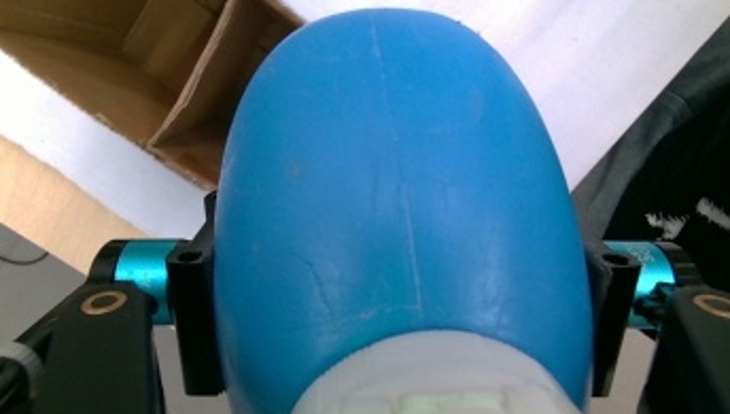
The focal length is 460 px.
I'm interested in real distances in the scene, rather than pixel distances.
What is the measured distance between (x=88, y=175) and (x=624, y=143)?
551mm

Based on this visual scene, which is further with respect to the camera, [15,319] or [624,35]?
[15,319]

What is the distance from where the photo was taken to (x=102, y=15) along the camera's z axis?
32.0 centimetres

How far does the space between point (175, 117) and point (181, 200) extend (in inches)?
7.32

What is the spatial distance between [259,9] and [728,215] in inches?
18.69

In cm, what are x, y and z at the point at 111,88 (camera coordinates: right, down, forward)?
(-15.7, -7.3, 27.5)

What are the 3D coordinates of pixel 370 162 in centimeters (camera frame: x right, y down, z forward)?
(0.1, -0.7, 7.4)

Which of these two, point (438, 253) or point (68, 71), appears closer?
point (438, 253)

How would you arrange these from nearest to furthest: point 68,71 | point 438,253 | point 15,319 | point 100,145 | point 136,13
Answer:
point 438,253 < point 68,71 < point 136,13 < point 100,145 < point 15,319

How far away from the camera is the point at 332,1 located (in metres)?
0.370

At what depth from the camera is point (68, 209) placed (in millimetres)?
399

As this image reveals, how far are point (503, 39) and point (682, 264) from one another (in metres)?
0.336

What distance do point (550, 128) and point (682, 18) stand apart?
13.4 centimetres

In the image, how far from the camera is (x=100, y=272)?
3.27 inches

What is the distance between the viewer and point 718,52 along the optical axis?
50.1 cm

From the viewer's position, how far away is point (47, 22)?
0.272 meters

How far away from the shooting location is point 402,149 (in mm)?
75

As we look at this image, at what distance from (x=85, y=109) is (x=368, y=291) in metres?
0.220

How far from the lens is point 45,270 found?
1147 millimetres

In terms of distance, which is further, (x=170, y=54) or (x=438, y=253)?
(x=170, y=54)

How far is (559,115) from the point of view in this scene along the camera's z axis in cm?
40.7

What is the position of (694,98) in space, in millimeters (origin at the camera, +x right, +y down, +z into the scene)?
(354, -116, 509)

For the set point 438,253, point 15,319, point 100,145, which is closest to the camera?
point 438,253
